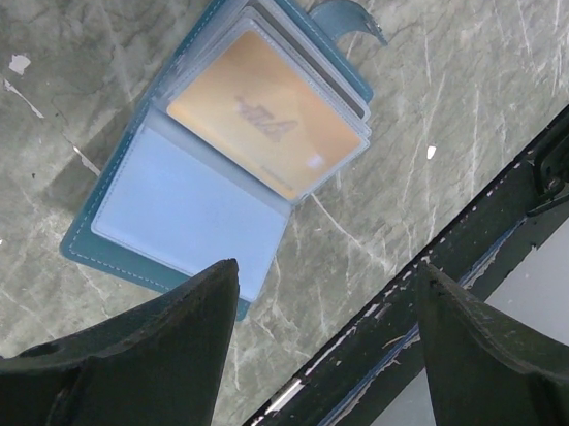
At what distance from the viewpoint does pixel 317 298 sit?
1.034 feet

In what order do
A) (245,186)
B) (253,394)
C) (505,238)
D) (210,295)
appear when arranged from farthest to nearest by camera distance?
(505,238) → (253,394) → (245,186) → (210,295)

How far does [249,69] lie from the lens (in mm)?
201

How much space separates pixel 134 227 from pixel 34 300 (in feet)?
0.225

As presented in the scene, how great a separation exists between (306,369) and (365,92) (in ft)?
0.687

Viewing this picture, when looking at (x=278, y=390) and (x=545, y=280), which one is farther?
(x=545, y=280)

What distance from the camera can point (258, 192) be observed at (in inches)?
9.67

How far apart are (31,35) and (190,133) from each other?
2.75 inches

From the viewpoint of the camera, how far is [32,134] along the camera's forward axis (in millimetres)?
199

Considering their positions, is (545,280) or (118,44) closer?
(118,44)

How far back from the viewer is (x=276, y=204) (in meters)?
0.253

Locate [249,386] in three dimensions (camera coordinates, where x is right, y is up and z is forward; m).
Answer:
(-0.024, -0.121, 0.316)

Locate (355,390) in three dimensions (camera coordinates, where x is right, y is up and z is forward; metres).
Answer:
(0.061, -0.152, 0.374)

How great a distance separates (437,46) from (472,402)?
0.843 ft

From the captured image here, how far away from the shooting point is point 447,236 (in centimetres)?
36.1

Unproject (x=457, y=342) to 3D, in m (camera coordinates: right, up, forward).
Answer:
(0.037, -0.028, 0.090)

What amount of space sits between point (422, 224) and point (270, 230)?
0.481 feet

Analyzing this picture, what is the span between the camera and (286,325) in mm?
310

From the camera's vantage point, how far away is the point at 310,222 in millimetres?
286

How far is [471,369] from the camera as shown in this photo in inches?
3.19

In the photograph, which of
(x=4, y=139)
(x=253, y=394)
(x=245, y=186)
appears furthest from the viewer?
(x=253, y=394)

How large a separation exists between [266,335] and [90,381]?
246 mm

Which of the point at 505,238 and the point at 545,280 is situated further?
the point at 545,280
